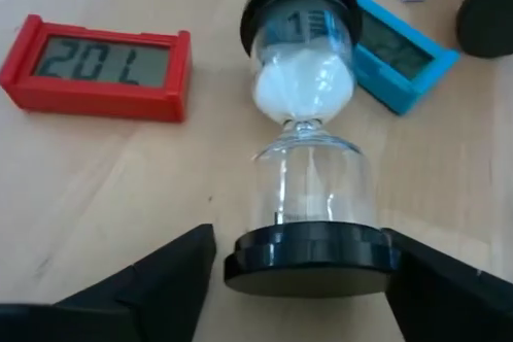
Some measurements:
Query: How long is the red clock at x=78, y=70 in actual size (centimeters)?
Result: approx. 6.3 centimetres
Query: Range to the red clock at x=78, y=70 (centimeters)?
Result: approx. 12.2 centimetres
